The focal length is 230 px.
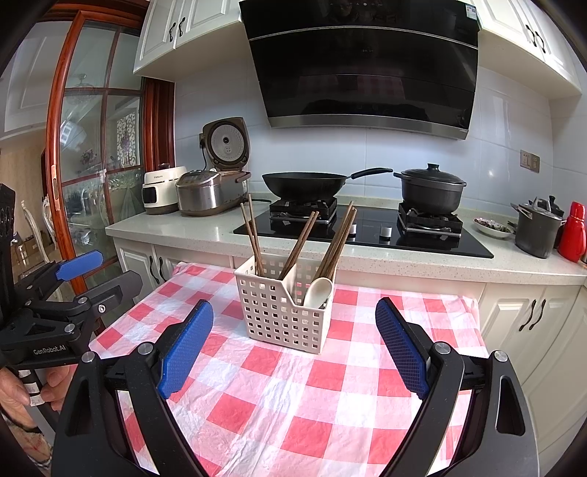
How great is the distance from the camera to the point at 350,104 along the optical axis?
30.96 inches

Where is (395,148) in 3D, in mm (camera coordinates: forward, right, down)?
(915, 466, -437)

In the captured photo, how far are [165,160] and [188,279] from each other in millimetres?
1052

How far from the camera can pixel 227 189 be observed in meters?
0.927

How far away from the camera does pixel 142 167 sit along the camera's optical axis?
117.1 cm

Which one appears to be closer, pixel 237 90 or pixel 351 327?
pixel 351 327

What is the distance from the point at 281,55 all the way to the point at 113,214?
1.229 meters

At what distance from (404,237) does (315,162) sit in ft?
2.016

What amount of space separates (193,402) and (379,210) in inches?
36.71

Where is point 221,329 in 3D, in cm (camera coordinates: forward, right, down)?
(42.2, -15.0, 17.8)

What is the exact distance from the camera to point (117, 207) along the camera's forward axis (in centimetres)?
120.3

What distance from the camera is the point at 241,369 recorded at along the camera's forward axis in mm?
332

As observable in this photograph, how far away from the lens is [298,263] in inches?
15.62

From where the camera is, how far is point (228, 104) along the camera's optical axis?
105.6 cm

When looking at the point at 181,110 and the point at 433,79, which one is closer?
the point at 433,79

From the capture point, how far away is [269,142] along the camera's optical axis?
1080 mm

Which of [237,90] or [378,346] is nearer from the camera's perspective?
[378,346]

